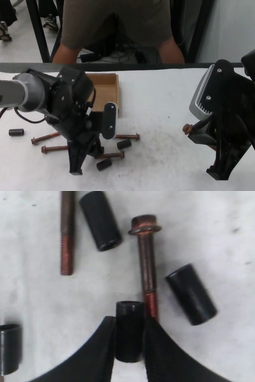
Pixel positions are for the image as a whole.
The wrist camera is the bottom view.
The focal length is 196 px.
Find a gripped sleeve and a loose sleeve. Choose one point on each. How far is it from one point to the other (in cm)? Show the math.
Gripped sleeve: pixel (129, 330), depth ≈ 11.2 cm
Loose sleeve: pixel (191, 294), depth ≈ 11.8 cm
Offset in the image plane ≈ 4.2 cm
Depth offset = 11.8 − 11.2 = 0.6 cm
Distance = √(offset in the image plane² + depth offset²) = √(4.2² + 0.6²) = 4.2 cm
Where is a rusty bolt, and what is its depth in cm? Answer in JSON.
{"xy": [147, 267], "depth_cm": 12.8}
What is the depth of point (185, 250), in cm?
13.0
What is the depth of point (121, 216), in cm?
13.7
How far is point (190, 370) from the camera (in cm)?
6.5
